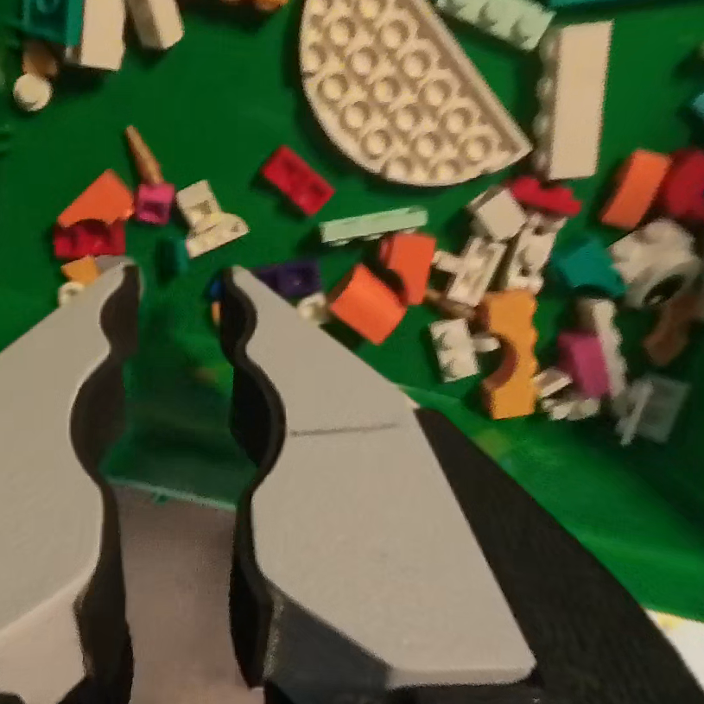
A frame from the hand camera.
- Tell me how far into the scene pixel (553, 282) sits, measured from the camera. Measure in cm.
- ~19.2 cm.
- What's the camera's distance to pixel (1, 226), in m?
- ~0.156 m.
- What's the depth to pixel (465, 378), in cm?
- ~19.8 cm.
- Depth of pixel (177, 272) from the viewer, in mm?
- ~165 mm.
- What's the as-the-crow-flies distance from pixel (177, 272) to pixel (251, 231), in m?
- ~0.021 m.
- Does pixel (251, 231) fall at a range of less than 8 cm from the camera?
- No.
